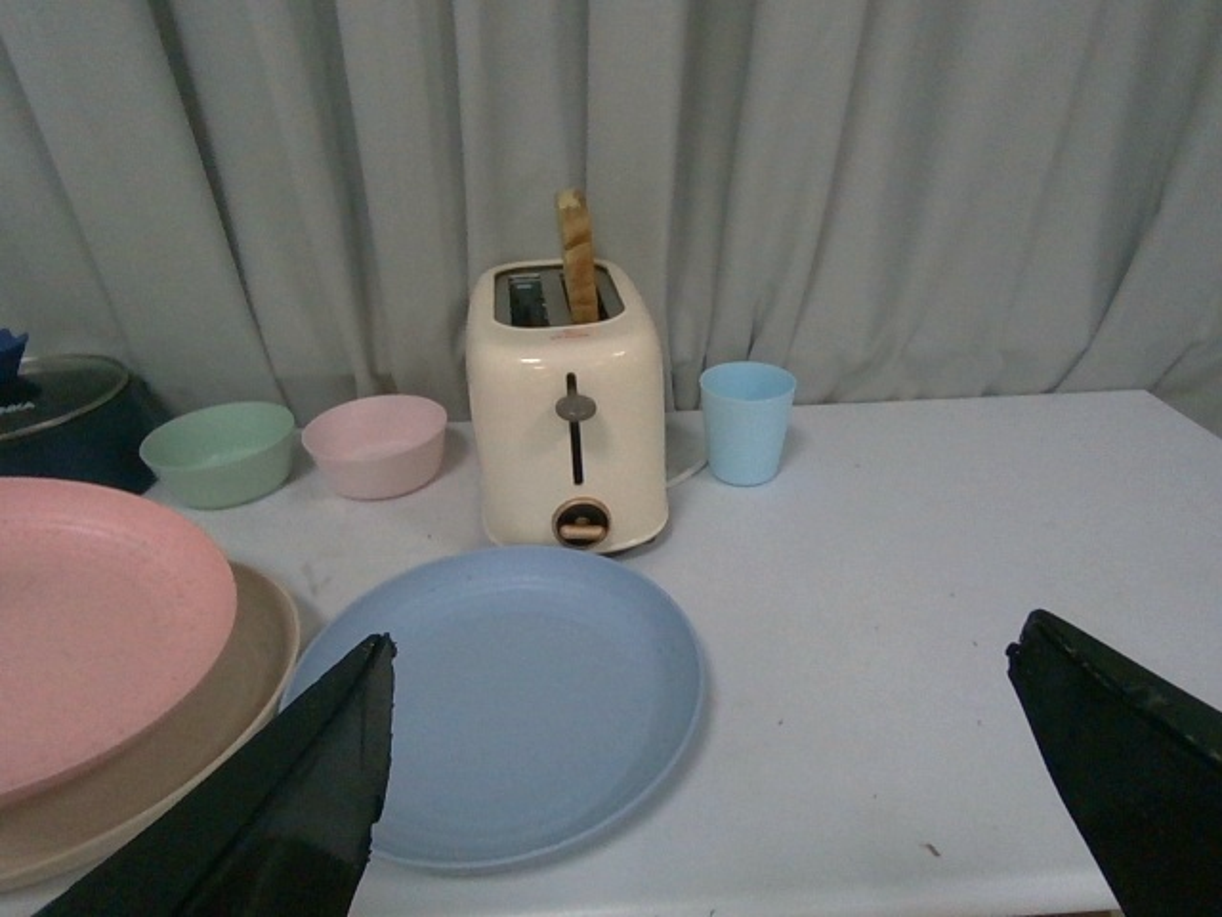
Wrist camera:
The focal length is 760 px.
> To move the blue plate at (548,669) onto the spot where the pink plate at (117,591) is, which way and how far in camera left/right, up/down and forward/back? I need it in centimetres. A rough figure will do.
25 cm left, 5 cm up and 2 cm back.
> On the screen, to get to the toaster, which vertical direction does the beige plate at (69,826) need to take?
Up.
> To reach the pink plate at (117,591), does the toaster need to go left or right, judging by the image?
Left.
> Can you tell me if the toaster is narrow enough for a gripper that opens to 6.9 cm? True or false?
False.
